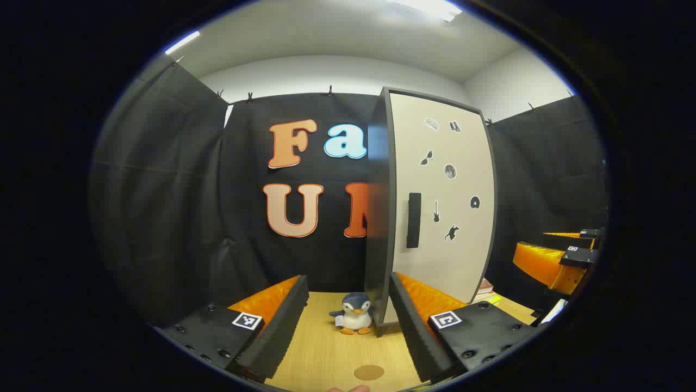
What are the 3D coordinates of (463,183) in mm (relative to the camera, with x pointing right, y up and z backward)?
(328, 47, -411)

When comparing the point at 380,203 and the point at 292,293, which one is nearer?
the point at 292,293

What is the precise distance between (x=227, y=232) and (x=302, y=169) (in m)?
0.580

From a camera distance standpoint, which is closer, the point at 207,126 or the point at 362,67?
the point at 207,126

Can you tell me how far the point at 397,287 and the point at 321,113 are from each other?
3.496ft

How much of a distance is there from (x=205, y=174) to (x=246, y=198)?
0.973ft

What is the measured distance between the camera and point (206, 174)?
27.96 inches

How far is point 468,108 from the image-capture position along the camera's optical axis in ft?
1.372

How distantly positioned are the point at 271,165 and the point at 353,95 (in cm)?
73.2

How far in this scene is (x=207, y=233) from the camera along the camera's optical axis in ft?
2.188

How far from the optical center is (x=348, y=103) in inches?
37.34

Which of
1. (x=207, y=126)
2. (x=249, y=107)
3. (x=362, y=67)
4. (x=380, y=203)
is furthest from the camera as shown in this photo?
(x=362, y=67)

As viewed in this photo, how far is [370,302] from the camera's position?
19.98 inches

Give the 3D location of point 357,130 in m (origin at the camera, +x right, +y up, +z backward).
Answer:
(0.061, 0.446, -0.935)

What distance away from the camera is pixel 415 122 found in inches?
16.17

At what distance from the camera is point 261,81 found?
932 mm

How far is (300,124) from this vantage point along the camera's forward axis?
912mm

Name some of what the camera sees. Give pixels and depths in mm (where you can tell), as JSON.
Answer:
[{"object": "round brown coaster", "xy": [369, 372]}, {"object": "small penguin plush", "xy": [354, 313], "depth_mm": 476}]
